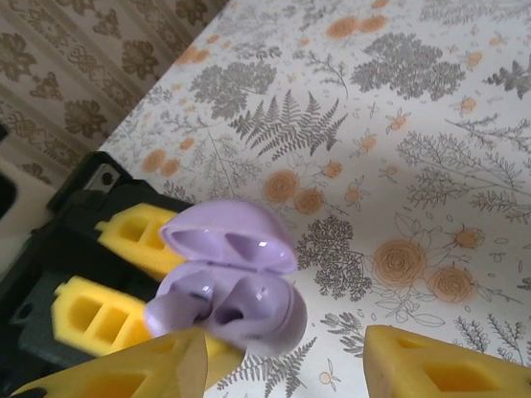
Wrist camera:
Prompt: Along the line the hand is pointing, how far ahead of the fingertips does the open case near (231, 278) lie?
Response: 2.2 cm.

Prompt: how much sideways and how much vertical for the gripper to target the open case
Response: Left: 1.6 cm, then up: 0.4 cm.

